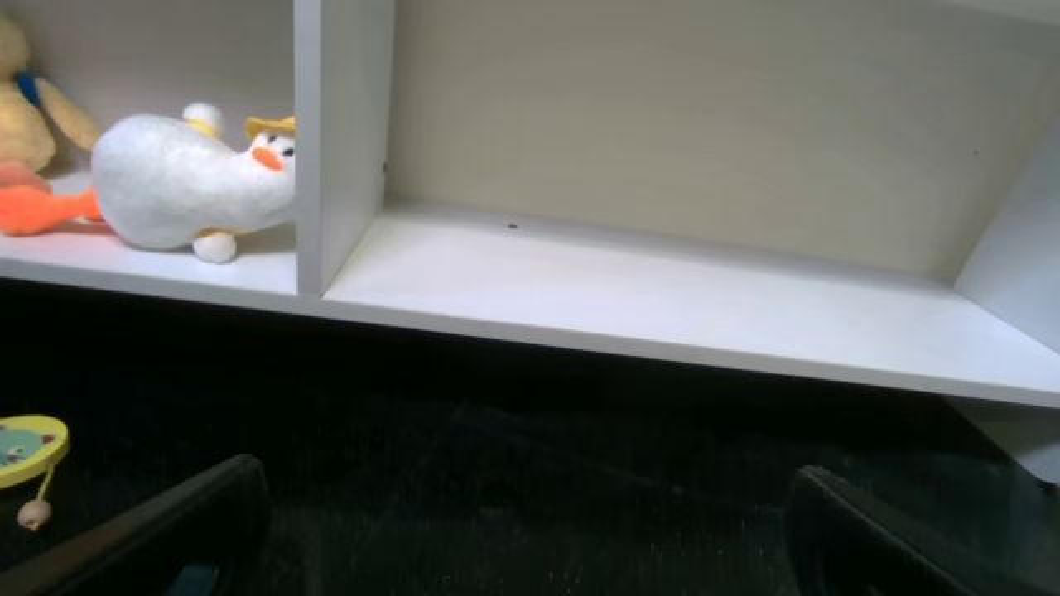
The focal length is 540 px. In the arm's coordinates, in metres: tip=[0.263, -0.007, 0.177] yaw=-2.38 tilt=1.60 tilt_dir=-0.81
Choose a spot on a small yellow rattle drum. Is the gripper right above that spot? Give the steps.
Small yellow rattle drum: at (35, 437)
Where the gripper would land: below the picture
Gap right in the picture ≈ -0.235 m
Gap up in the picture ≈ 0.135 m
Picture right, in the arm's axes = (cos(yaw), sin(yaw)) = (cos(-2.38), sin(-2.38)) = (-0.724, -0.690)
Picture up, in the arm's axes = (-sin(yaw), cos(yaw)) = (0.690, -0.724)
Move = gap right * picture right + gap up * picture up = -0.235 * (-0.724, -0.690) + 0.135 * (0.690, -0.724) = (0.263, 0.064) m
Goal = tip + move = (0.263, -0.007) + (0.263, 0.064) = (0.526, 0.057) m
Length of the move = sqrt(0.263^2 + 0.064^2) = 0.271 m
Lined up (within 0.02 m)? 0.271 >= 0.02, so no
